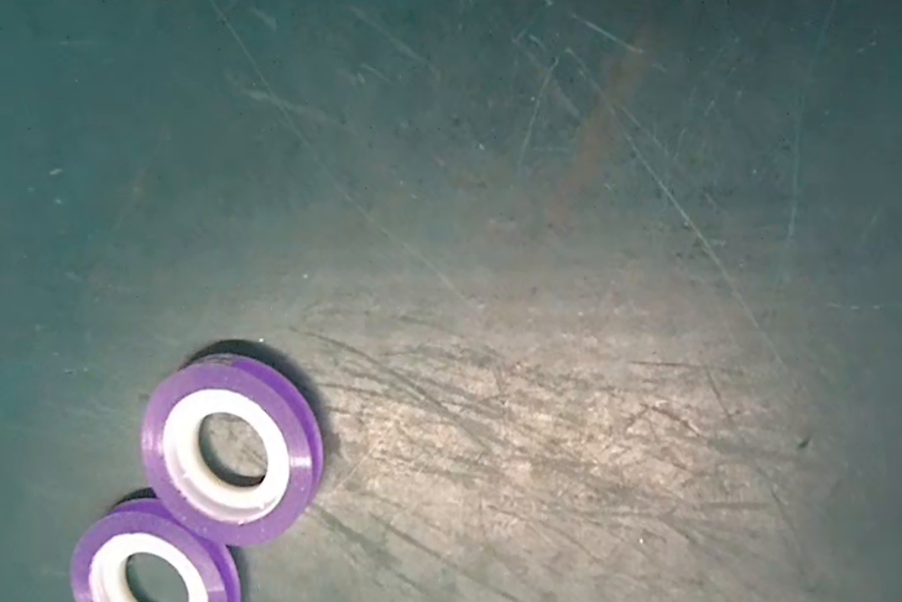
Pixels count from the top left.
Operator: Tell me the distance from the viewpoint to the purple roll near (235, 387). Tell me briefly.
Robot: The purple roll near (235, 387) lies at roughly 23.8cm from the camera.
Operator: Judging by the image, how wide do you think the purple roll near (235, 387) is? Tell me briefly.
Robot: The width across the purple roll near (235, 387) works out to 5.3cm.
